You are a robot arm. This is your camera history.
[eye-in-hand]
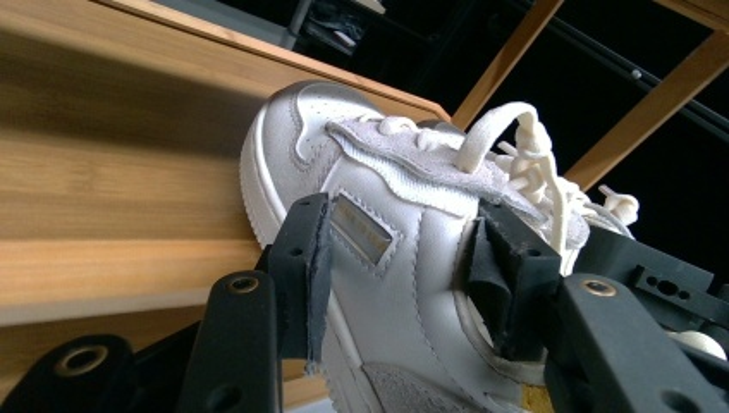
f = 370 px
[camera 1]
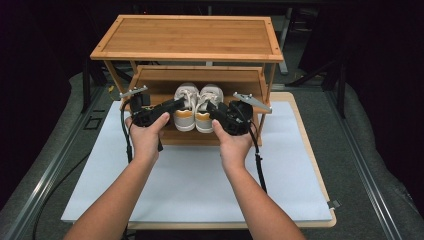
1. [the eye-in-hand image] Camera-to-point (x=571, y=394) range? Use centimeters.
6.3 centimetres
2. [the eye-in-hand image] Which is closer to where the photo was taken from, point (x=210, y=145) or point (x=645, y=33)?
Point (x=210, y=145)
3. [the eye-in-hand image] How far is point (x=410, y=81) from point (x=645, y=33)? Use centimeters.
75.5 centimetres
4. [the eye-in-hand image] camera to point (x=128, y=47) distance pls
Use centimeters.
20.2 centimetres
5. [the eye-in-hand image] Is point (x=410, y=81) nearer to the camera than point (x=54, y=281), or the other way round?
Point (x=54, y=281)
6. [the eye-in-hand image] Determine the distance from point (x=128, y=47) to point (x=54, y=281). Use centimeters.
15.4 centimetres
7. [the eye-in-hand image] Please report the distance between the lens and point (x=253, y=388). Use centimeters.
4.8 centimetres
